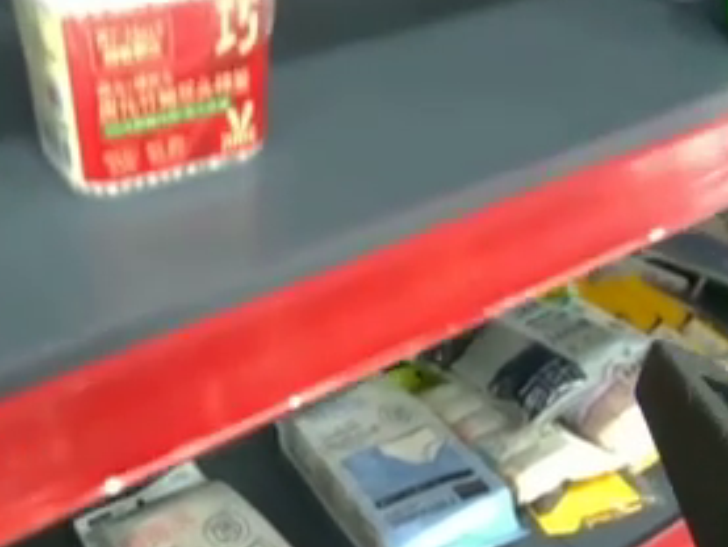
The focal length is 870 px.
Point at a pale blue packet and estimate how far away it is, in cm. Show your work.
Location: (413, 493)
Endpoints: (342, 528), (455, 438)
Span in the image = √((455 - 342)² + (528 - 438)²) = 144 px
Physical span ≈ 12.7 cm
Distance from the camera = focal length · physical span / span in the image = 870 · 12.7 / 144 = 76.7 cm
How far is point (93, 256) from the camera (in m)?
0.30
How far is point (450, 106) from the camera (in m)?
0.38
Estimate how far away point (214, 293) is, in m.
0.29
